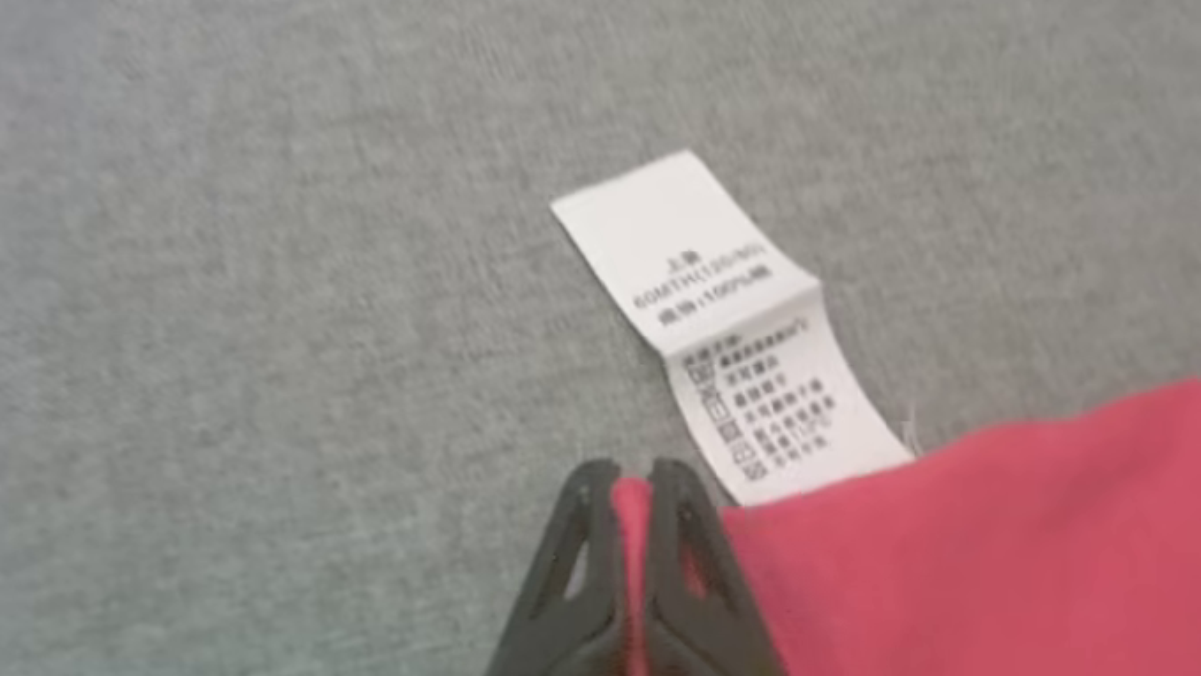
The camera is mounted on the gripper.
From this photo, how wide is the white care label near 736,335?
28 millimeters
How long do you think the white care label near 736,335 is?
58 millimeters
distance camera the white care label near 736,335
130 millimeters
